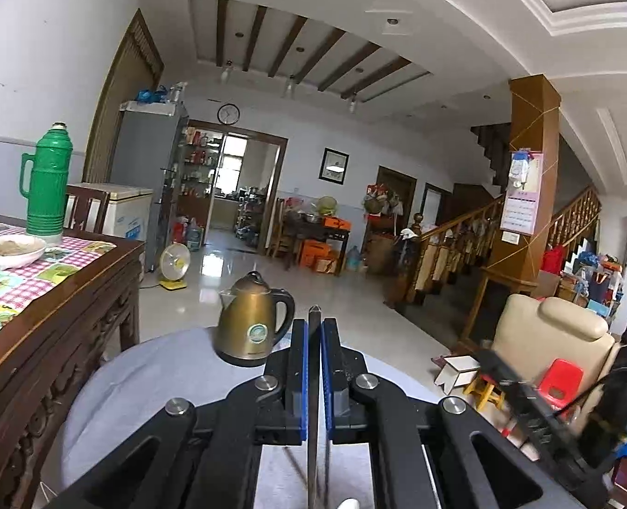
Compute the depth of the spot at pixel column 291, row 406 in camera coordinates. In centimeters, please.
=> 7.5 cm.
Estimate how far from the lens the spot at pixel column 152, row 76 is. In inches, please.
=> 99.8 in.
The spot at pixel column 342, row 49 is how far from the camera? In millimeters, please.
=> 2469 mm.
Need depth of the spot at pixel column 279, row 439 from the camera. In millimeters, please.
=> 68 mm.
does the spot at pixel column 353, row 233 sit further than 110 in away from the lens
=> Yep.
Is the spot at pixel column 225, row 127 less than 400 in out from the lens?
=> Yep.
